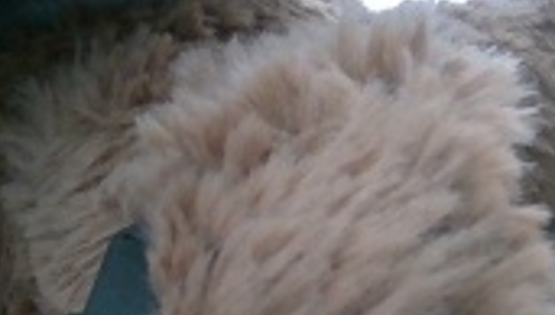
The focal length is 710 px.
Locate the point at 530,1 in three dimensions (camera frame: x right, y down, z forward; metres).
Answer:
(0.063, -0.038, 0.187)

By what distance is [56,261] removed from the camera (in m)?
0.096

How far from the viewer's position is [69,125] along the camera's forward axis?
0.359 ft

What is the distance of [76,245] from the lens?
9.6 cm

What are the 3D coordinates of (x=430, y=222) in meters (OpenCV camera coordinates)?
(0.015, 0.007, 0.072)

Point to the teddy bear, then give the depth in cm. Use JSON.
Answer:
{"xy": [352, 284], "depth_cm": 6.9}

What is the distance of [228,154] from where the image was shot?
0.079 m

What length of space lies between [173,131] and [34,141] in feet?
0.127

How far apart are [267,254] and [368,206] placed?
0.012 m

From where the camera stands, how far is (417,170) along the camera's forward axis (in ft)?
0.248

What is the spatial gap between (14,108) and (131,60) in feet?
0.070

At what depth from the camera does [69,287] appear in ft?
0.307

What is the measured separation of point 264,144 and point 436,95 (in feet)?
0.066

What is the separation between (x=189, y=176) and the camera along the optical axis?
0.259 ft

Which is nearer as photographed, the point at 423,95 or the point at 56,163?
the point at 423,95

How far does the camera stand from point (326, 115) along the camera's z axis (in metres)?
0.082
